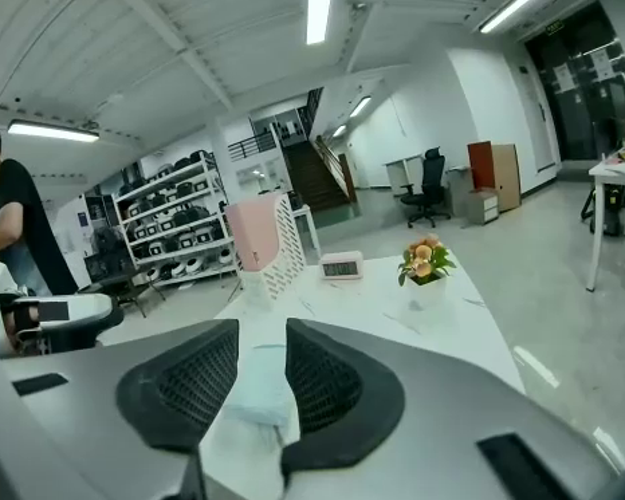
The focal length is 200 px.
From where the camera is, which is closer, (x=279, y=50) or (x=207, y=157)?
(x=279, y=50)

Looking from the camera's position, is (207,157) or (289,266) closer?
(289,266)

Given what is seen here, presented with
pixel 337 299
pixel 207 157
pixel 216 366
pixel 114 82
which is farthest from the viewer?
pixel 207 157

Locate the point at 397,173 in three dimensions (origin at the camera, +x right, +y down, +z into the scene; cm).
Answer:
(174.3, -145.6, 386.1)

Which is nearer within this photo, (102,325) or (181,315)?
(102,325)

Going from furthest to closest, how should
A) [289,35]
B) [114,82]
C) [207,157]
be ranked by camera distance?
[207,157], [289,35], [114,82]

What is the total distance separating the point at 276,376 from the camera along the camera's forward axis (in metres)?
0.351

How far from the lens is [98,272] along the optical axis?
9.302 ft

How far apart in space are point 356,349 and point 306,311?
486 millimetres

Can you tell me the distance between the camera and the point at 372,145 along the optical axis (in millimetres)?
4571

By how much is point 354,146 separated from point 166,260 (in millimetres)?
5250

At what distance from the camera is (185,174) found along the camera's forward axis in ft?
8.478

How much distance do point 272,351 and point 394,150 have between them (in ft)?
15.436

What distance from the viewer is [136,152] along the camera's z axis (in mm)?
2568

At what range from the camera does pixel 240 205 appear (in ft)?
1.641

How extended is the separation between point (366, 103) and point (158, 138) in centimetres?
452.6

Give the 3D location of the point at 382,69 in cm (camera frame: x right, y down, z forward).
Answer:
(140.1, -300.1, 271.3)

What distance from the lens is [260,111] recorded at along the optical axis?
3.676 m

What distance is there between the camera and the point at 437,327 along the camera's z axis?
37.3 cm

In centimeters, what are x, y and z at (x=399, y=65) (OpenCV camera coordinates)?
(170.0, -305.9, 265.4)

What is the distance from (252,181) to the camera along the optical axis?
13.773ft

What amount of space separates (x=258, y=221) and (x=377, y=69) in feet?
12.652

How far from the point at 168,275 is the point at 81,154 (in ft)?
8.810
